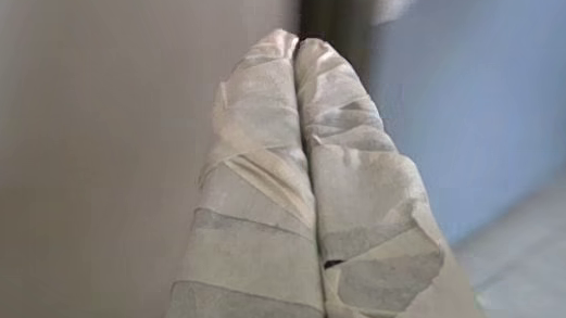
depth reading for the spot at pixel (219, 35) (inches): 24.9
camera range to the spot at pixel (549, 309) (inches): 44.8
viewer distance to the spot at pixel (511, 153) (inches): 41.3
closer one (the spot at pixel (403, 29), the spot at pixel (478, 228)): spot at pixel (403, 29)
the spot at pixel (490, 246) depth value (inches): 47.2
